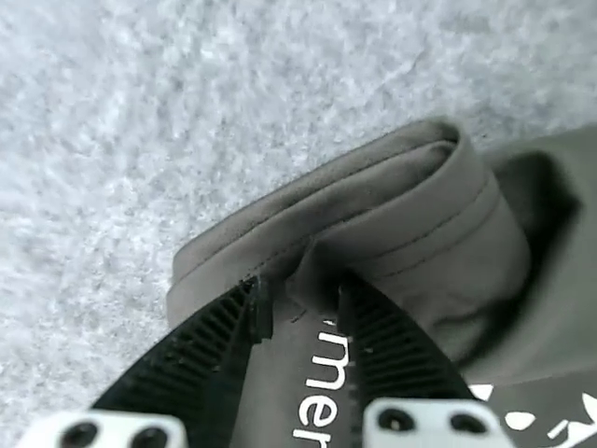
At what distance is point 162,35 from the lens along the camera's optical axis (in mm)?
103

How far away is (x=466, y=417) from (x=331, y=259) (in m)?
0.056

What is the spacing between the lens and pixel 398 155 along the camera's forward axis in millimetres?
114

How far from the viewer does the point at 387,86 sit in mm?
109

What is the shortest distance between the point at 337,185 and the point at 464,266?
1.71 inches

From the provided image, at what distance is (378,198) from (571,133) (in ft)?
0.179

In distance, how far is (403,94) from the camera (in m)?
0.110

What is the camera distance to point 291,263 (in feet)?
0.411

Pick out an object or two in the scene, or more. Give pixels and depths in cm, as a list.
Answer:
- hem [373, 225]: 11.8 cm

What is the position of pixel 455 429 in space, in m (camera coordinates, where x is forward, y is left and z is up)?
(0.073, -0.029, -0.036)

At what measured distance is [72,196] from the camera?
0.395ft

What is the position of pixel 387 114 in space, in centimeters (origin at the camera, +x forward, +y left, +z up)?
(11.3, -2.6, 2.8)

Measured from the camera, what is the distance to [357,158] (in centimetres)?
11.5

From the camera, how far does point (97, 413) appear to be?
0.075 m

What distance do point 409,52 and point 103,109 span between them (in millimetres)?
79
